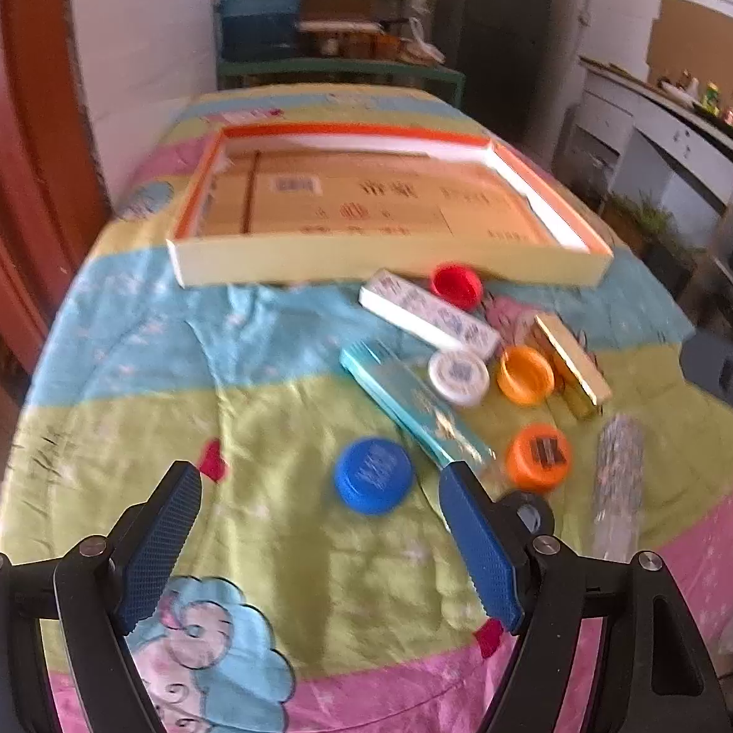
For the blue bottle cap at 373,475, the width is 1.2 in.
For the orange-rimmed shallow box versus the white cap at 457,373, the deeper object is the orange-rimmed shallow box.
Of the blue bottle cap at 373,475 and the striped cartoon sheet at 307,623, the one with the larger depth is the blue bottle cap.
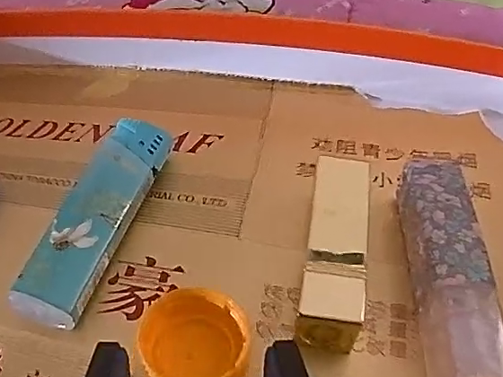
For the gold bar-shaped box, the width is 0.6 in.
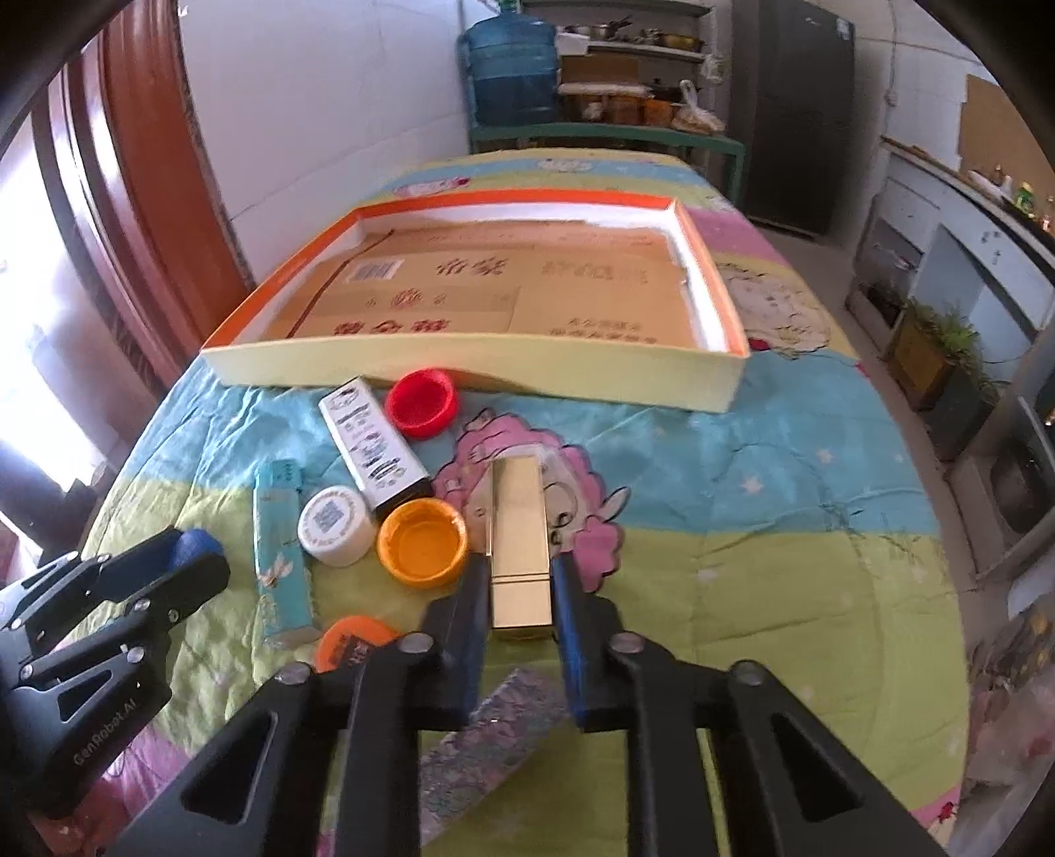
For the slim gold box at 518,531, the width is 0.7 in.
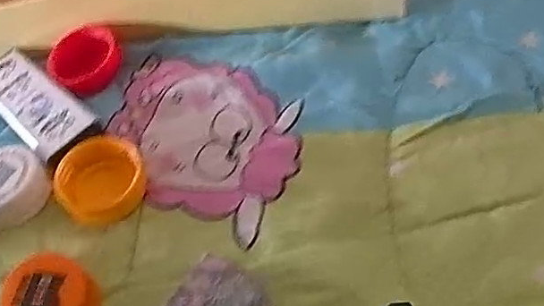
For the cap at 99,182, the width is 1.2 in.
